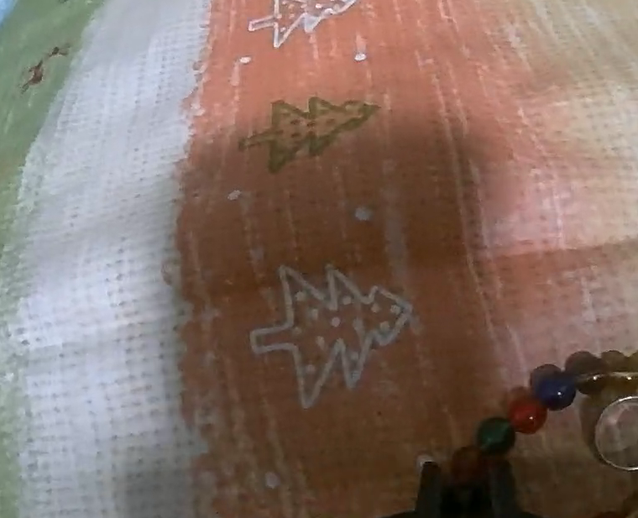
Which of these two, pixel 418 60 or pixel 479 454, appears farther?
pixel 418 60

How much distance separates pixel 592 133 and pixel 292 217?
0.088 m

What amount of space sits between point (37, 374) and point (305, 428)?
9.2 centimetres

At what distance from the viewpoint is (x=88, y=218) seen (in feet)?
0.531

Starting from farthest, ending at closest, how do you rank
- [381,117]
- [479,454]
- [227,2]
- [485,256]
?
[227,2] > [381,117] > [485,256] > [479,454]

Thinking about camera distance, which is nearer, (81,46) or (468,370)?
(468,370)

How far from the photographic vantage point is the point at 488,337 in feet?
0.383

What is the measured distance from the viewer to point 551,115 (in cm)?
13.8

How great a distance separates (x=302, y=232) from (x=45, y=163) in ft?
0.401

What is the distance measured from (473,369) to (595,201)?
0.189 feet

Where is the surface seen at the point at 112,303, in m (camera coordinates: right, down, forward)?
(-0.062, 0.010, 0.145)

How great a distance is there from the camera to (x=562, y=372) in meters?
0.108

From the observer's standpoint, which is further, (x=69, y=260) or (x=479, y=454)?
(x=69, y=260)

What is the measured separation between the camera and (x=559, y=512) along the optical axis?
9.5 centimetres

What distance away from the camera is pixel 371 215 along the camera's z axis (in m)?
0.136

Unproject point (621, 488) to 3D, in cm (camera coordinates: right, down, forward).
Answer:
(6.7, 5.1, 9.3)

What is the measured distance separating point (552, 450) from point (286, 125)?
0.119 metres

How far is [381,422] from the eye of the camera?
11.4 cm

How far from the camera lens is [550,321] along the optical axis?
0.114 metres

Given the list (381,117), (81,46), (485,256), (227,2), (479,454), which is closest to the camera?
(479,454)

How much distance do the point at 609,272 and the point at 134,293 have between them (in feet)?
0.425

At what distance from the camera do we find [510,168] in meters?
0.133

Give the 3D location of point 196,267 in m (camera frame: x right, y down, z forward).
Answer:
(-0.035, 0.001, 0.142)
